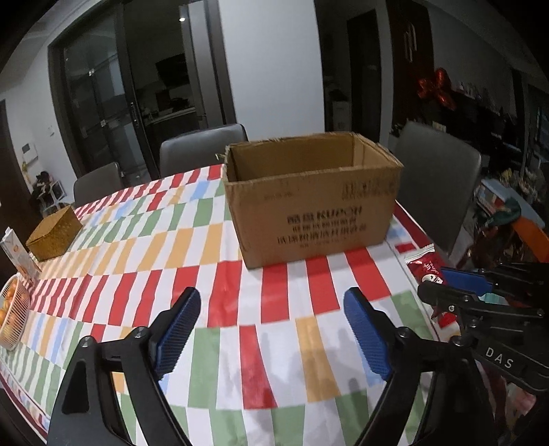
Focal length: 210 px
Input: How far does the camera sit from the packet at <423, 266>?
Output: 134mm.
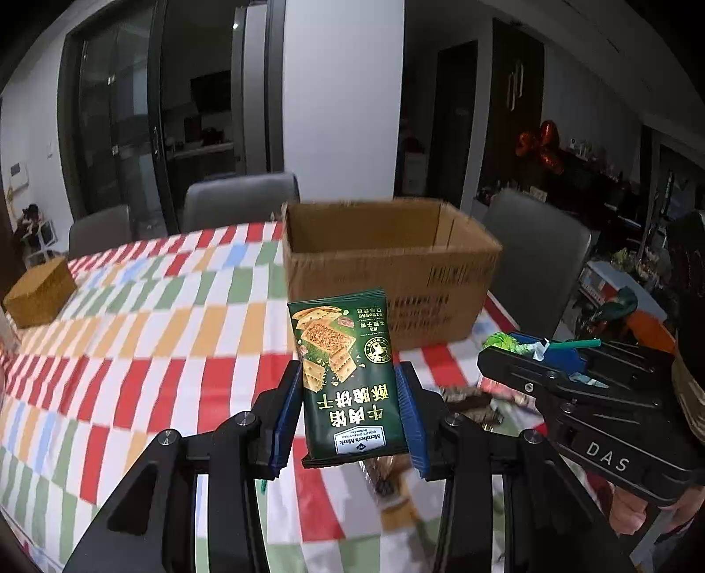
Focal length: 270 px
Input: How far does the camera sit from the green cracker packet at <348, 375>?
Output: 114mm.
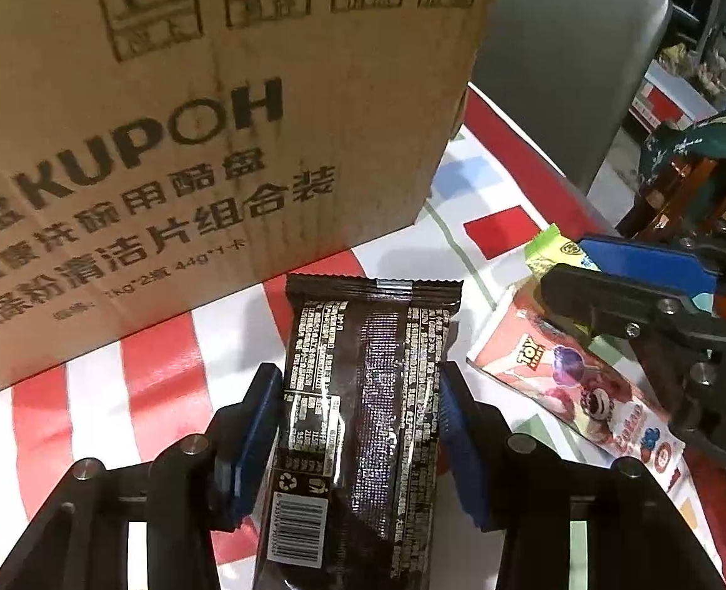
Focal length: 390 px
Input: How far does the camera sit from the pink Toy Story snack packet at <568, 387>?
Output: 132mm.
